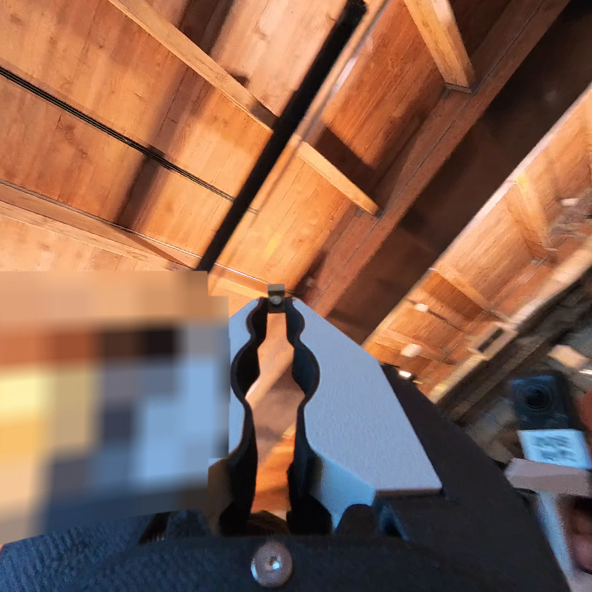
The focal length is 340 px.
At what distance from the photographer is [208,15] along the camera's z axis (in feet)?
7.122

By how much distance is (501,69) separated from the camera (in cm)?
312.8

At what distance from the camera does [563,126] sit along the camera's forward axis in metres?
4.718

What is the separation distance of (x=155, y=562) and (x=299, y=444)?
0.035 m

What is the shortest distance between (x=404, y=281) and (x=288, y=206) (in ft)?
4.548

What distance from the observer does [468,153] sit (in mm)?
3211

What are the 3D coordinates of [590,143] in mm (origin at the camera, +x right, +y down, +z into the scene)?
(4052, -2060, 5160)

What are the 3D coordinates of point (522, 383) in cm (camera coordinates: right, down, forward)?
(20.0, 8.0, 30.6)

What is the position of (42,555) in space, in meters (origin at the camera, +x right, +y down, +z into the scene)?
(-0.041, 0.042, 0.049)

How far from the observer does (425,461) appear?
68mm

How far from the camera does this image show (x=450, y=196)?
10.729 ft

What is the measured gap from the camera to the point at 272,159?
2.406 meters

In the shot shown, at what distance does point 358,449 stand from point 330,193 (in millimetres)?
3495

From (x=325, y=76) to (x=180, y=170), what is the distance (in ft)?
3.793

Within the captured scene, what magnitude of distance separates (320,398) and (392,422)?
0.018 m

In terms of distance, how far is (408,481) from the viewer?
0.208ft

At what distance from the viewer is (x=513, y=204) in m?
4.980
